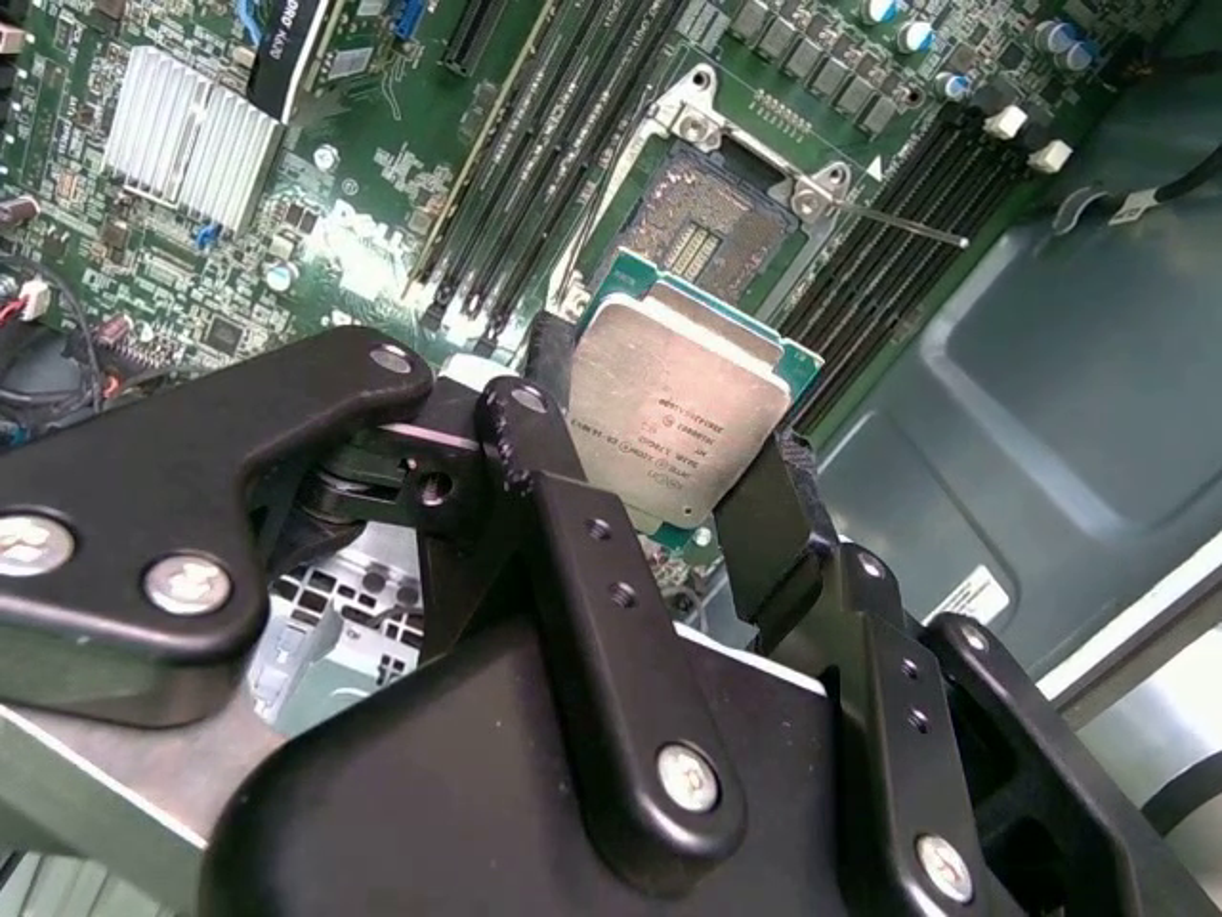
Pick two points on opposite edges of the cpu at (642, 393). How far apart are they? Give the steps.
True size ≈ 4.2 cm
Opposite edges: (573, 353), (754, 457)
Apparent size = √((754 - 573)² + (457 - 353)²) = 209 px
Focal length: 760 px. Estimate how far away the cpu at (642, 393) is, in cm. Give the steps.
Depth = focal length · true size / apparent size = 760 · 4.2 / 209 = 15.3 cm
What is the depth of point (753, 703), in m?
0.09
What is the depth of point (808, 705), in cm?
9.1
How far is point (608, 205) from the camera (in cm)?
25.6
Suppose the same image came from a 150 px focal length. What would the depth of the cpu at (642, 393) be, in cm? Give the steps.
Depth = focal length · true size / apparent size = 150 · 4.2 / 209 = 3.0 cm
